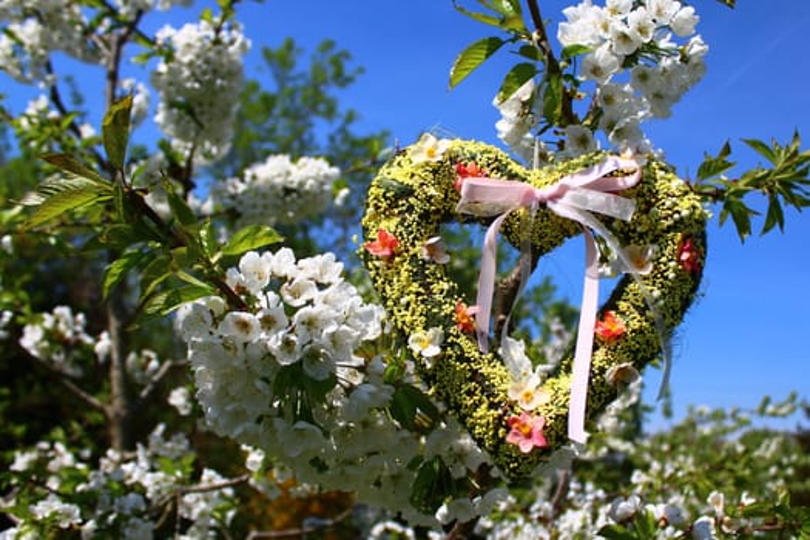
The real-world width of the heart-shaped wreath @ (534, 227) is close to 23 centimetres.
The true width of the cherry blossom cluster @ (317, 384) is 14 centimetres.
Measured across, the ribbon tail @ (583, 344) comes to 1 centimetre.
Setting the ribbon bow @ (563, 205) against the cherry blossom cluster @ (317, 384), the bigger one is the cherry blossom cluster.
